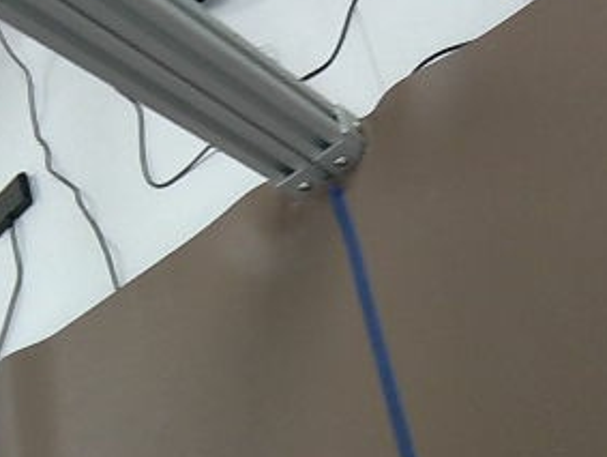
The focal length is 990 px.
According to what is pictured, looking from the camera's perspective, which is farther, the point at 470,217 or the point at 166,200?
the point at 166,200

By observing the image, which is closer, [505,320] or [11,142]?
[505,320]

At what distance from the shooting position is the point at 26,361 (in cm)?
84.8

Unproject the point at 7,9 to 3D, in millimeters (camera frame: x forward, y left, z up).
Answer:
(516, 151, 112)

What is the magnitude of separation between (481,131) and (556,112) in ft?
0.166

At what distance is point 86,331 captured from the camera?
0.811 metres

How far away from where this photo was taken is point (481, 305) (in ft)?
1.900

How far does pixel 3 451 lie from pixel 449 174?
0.454 meters

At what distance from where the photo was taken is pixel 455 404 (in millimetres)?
567

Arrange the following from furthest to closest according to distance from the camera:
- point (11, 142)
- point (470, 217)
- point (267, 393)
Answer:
point (11, 142) > point (267, 393) > point (470, 217)

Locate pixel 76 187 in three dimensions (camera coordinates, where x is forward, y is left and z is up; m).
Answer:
(1.088, 0.247, 0.044)

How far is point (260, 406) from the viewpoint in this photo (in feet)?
2.174

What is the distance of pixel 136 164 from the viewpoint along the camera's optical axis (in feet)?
3.391

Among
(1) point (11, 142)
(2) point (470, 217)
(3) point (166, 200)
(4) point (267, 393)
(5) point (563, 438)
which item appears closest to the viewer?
(5) point (563, 438)

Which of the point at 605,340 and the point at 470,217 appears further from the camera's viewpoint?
the point at 470,217

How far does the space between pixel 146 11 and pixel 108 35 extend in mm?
25

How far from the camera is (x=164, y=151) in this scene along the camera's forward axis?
100.9 cm

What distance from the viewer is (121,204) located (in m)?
1.026

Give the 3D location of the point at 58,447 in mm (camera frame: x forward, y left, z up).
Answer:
(782, 194, -173)

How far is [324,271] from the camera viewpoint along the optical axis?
668 mm

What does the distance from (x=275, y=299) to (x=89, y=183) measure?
45.2 cm

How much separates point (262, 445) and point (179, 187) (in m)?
0.385

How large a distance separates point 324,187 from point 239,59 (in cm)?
13.3
